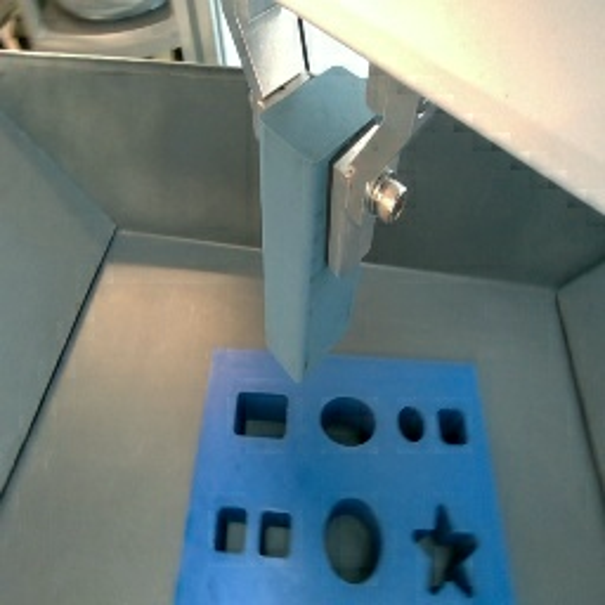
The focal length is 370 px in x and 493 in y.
- How far away from the viewer does pixel 235,339 sit? I need it in cm. Leave out the unit.
= 38.6
- depth of pixel 178,497
I need it in cm. Leave out the unit.
= 32.0
- camera to pixel 358,568 distance pls
I need it in cm. Leave out the unit.
= 28.8
- Guess how far pixel 126,540 is from the lens. I need it in cm. Leave out the unit.
= 30.5
- Is pixel 402,249 in excess of 71cm from the lens? Answer yes or no.
= No
- Please tell me the depth of pixel 109,261 as seen from the camera. I need it in cm. Leave out the unit.
= 43.3
